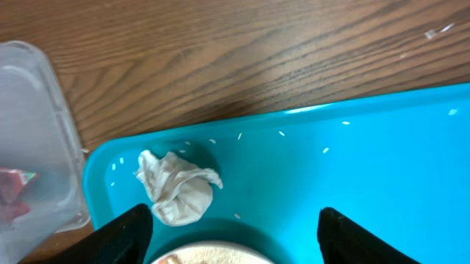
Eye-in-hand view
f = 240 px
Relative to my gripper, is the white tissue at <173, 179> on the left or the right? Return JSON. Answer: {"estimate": "left"}
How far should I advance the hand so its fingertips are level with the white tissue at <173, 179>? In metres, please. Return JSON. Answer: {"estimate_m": 0.093}
